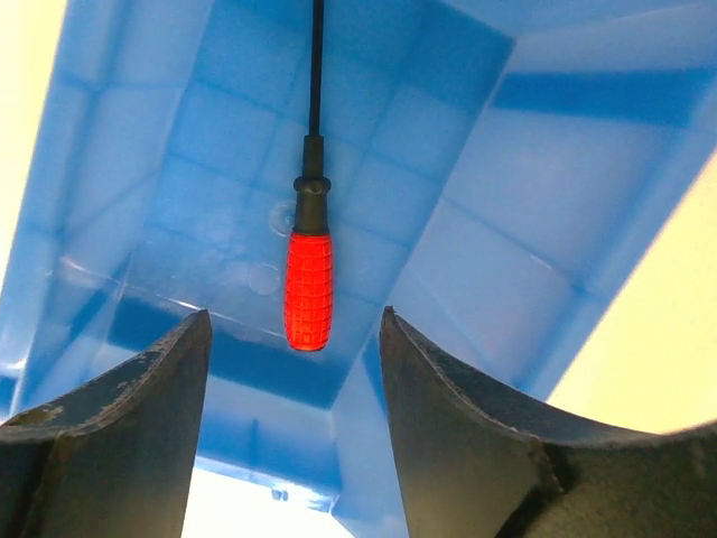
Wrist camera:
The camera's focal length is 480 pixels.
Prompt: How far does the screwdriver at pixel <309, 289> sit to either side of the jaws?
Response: 0.6 cm to the right

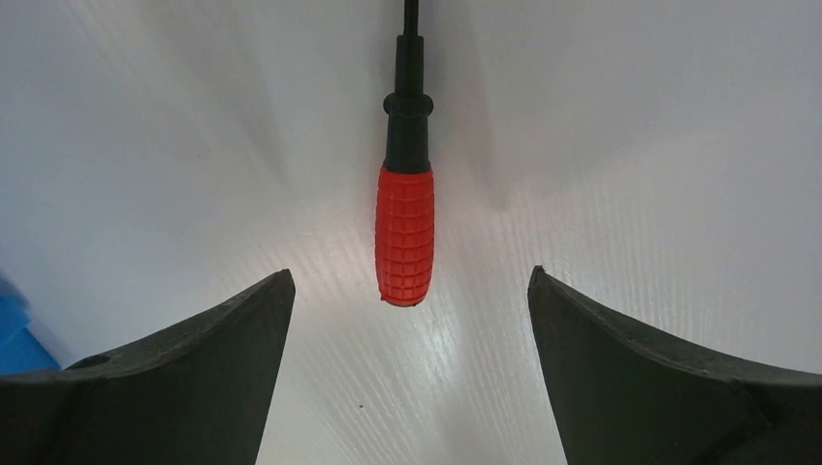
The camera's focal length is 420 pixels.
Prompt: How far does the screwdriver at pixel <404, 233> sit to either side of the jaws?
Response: 0.2 cm to the left

